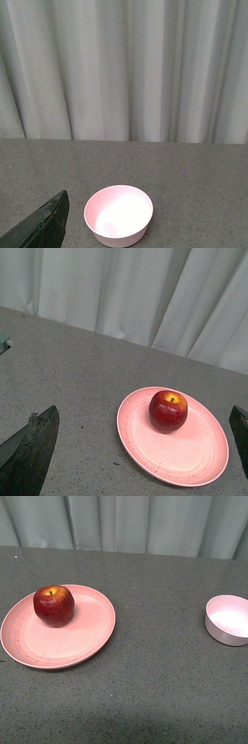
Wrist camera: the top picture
In the image from the wrist camera, what shift lines the gripper up on the bowl at (119, 215)?
(A) right: 53 mm; up: 285 mm
(B) left: 53 mm; down: 285 mm
(C) right: 53 mm; down: 285 mm
(D) left: 53 mm; up: 285 mm
B

Guess how far the bowl at (119, 215) is from the lens.
(A) 463 mm
(B) 742 mm
A

